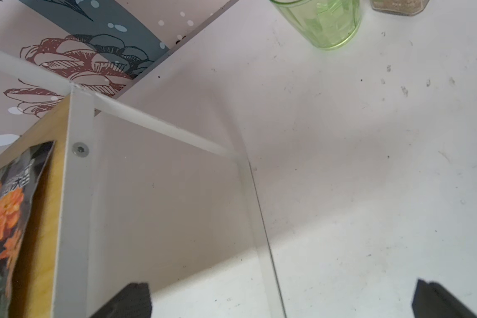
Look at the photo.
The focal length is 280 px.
What 3D move, in the hand's own frame, puts the fingertips on the green cup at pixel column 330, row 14? No need to be exact. right by 4 centimeters, up by 7 centimeters and forward by 18 centimeters
